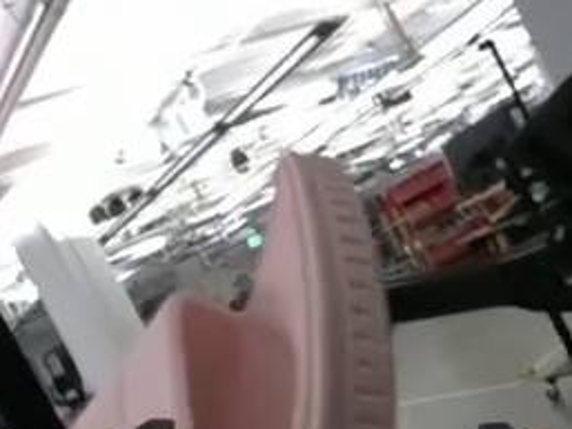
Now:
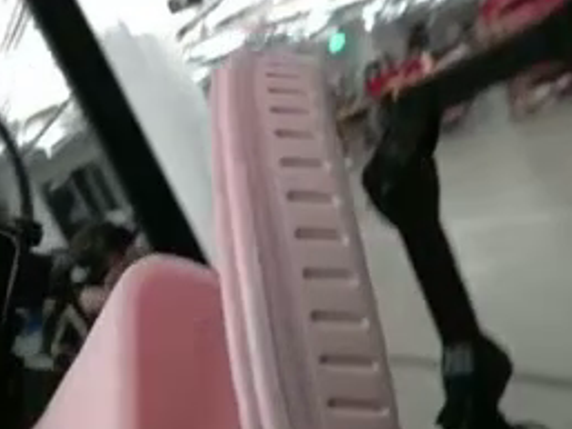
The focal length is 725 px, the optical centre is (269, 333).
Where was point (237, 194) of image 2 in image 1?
moved
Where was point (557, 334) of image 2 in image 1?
out of view
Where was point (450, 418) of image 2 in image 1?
out of view
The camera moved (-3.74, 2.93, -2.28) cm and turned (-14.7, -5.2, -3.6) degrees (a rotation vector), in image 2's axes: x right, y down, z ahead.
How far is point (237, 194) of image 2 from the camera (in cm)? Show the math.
In image 1: it moved, so can't triangulate
Depth by eye: about 10.2 cm
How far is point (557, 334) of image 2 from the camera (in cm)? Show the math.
In image 1: out of view, so can't triangulate
Depth by eye: about 334.5 cm
